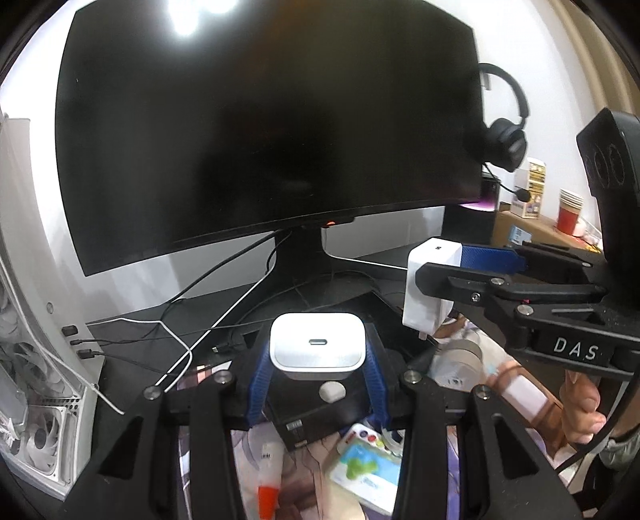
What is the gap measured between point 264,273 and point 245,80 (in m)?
0.52

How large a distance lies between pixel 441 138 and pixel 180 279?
25.52 inches

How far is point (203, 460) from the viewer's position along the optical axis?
0.135 feet

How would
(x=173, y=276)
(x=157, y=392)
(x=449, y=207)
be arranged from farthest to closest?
1. (x=173, y=276)
2. (x=449, y=207)
3. (x=157, y=392)

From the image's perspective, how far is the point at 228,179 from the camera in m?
0.22

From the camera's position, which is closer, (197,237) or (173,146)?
(173,146)

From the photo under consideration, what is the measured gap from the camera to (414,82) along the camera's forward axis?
0.773ft

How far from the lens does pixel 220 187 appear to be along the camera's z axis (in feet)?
0.72

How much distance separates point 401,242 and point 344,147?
597 millimetres

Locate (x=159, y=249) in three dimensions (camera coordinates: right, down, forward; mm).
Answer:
(-166, -18, 219)

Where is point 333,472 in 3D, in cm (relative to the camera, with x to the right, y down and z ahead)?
(1.4, 18.2, 16.0)

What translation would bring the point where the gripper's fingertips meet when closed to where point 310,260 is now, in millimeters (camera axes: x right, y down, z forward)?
(-14, -45, 340)

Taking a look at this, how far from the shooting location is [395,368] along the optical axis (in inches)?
3.32

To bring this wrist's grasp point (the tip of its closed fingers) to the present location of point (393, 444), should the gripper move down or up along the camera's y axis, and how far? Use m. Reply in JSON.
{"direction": "down", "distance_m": 0.129}

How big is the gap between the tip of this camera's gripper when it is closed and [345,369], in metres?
0.04

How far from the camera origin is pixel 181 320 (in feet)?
1.26

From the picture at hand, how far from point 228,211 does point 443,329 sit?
0.34 m

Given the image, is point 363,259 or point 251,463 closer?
point 251,463

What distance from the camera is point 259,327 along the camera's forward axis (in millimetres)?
367

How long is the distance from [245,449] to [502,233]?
728 millimetres

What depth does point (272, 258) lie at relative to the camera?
0.53 meters

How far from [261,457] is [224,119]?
0.32 meters

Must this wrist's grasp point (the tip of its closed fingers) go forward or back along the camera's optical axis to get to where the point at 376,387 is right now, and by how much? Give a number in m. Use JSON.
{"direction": "back", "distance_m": 0.048}

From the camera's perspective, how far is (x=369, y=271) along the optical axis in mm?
475

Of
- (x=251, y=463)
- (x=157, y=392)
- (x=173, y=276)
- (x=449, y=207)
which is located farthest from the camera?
(x=173, y=276)

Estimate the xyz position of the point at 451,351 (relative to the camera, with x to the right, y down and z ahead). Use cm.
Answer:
(14.8, 9.4, 23.2)

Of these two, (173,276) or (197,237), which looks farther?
(173,276)
